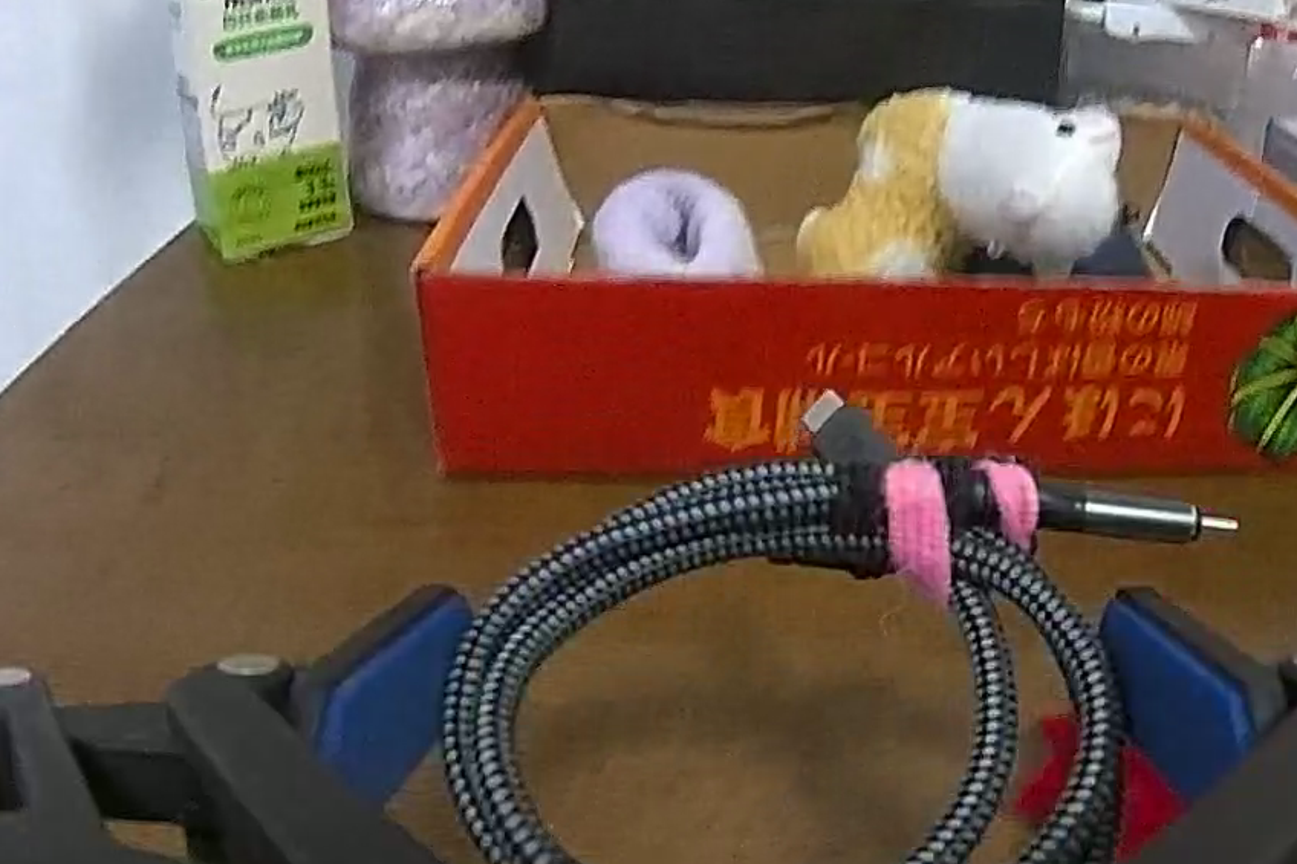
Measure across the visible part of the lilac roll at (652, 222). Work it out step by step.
Physical size ≈ 5.6 cm
Edges: (591, 221), (750, 224)
Size in the image = √((750 - 591)² + (224 - 221)²) = 159 px
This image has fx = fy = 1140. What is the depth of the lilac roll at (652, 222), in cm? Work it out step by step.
Distance = focal length × physical size / size in the image = 1140 × 5.6 / 159 = 40.2 cm
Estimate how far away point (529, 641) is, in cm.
14.4
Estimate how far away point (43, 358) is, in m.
0.42
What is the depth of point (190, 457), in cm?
35.8
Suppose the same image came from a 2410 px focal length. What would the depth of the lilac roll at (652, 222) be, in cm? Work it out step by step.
Distance = focal length × physical size / size in the image = 2410 × 5.6 / 159 = 84.9 cm
